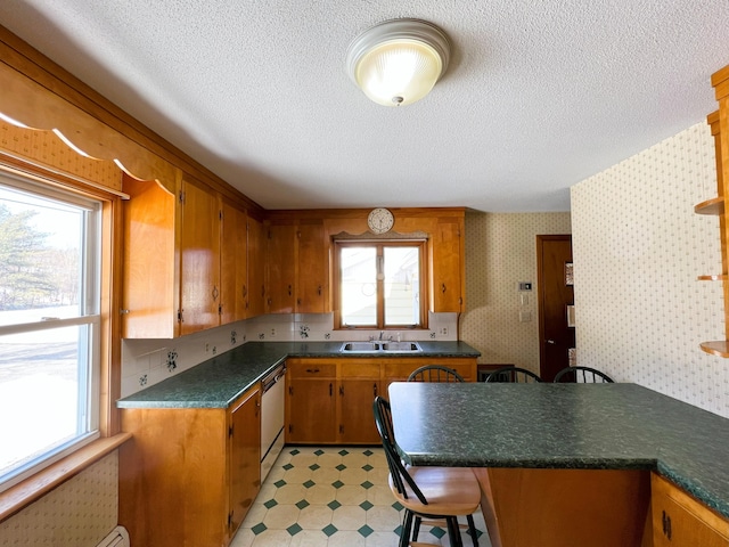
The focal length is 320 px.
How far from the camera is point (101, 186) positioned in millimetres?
1704

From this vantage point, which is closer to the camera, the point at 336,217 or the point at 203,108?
the point at 203,108

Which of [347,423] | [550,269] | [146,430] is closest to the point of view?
[146,430]

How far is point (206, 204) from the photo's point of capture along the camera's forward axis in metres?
2.29

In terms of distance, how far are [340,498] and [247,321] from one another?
6.65ft

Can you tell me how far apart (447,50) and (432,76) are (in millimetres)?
86

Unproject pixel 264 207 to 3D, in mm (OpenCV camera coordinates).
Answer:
(-1037, -682, 3375)

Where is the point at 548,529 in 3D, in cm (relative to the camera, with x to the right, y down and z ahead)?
(80, 111, 141)

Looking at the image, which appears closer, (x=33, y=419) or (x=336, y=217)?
(x=33, y=419)

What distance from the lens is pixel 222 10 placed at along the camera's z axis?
0.93m

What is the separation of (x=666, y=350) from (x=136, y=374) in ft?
10.1

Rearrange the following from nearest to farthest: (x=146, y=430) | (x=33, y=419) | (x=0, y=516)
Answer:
(x=0, y=516) < (x=33, y=419) < (x=146, y=430)

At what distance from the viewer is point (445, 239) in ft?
11.0

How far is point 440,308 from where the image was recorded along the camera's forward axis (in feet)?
11.0

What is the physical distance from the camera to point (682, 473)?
1140 millimetres

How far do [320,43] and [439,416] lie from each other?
5.39 ft

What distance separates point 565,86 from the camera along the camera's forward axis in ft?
4.25

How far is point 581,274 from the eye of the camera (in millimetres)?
2531

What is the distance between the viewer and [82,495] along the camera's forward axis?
1.58 metres

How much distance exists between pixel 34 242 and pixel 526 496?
98.0 inches

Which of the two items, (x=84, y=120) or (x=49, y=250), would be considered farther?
(x=49, y=250)

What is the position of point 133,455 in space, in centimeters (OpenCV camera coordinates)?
(-129, 102, 181)

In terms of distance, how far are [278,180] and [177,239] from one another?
896 mm
